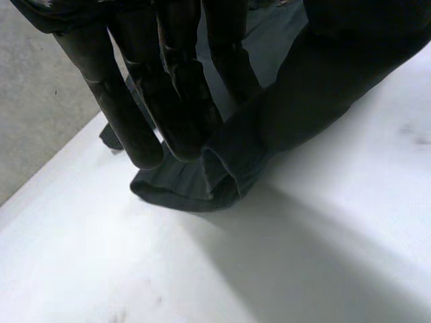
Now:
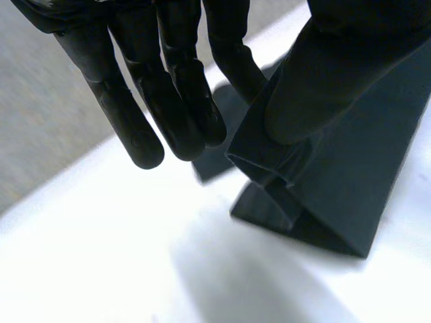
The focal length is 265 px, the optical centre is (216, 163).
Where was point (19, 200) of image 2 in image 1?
[7, 198]
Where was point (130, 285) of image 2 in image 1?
[130, 267]
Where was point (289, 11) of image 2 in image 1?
out of view
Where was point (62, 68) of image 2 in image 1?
[23, 46]
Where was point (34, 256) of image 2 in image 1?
[28, 251]
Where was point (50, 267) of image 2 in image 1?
[45, 260]
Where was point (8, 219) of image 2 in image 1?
out of view
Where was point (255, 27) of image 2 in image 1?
out of view
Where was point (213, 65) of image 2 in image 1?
hidden
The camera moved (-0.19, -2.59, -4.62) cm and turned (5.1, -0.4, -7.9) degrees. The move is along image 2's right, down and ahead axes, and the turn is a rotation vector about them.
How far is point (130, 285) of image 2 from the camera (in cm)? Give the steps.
Match in image 1: (130, 267)
Lens distortion: small
Without the rotation = (130, 267) rotated by (-5.1, 0.4, 7.9) degrees = (113, 282)
Disparity in x = 113 - 130 = -17 px
Pixels from centre = 113 - 216 = -103 px
Depth = (focal length · move right - pixels from centre · move ahead) / disparity = (265 · (-0.19) - (-103) · (-4.62)) / (-17) = (-50.35 - 475.86) / (-17) = -526.21 / (-17) = 31.0 cm
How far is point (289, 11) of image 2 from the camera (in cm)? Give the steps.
Match in image 1: out of view, so can't triangulate
Estimated depth ≈ 88.7 cm
